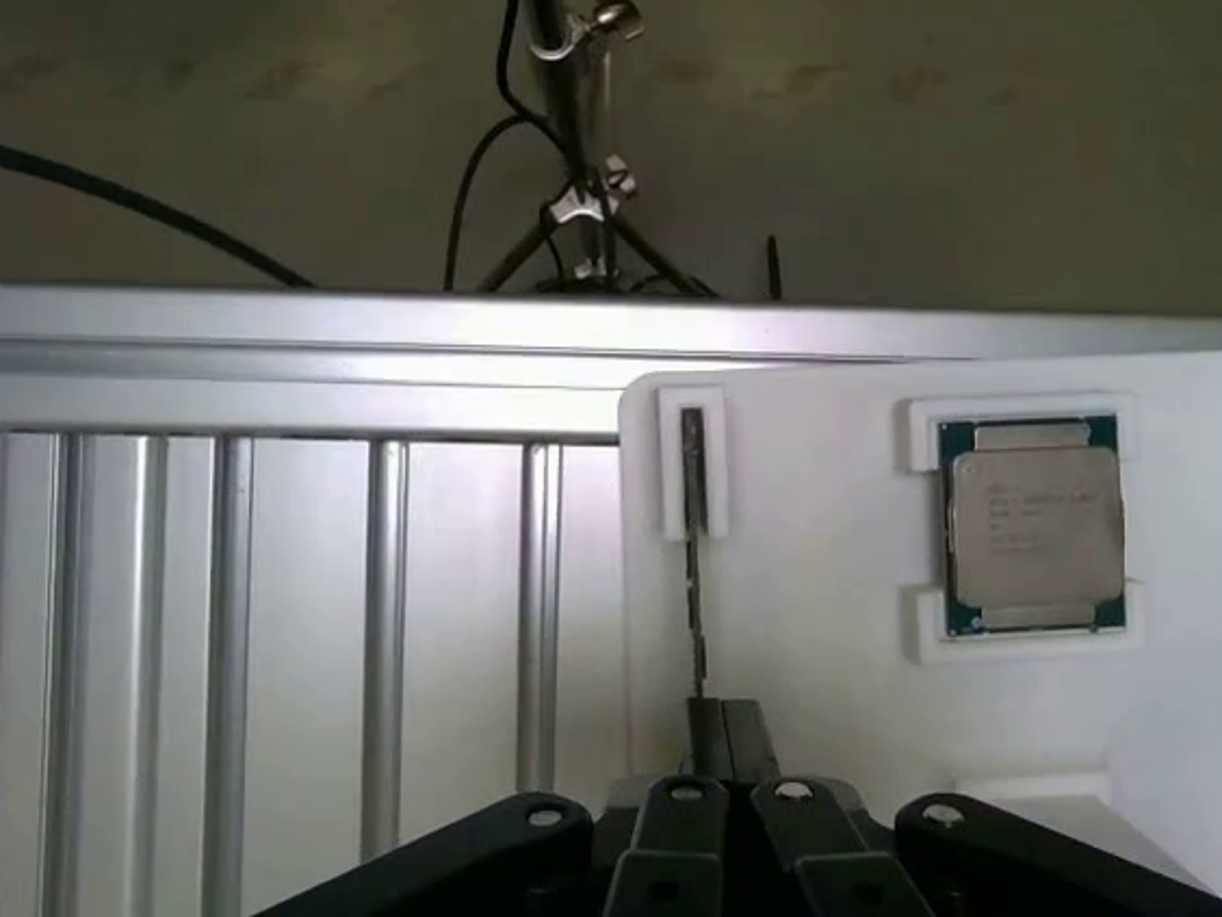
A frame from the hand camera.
From this photo, how wide is the square silver processor chip? Measure in cm. Digits only.
Answer: 4.3
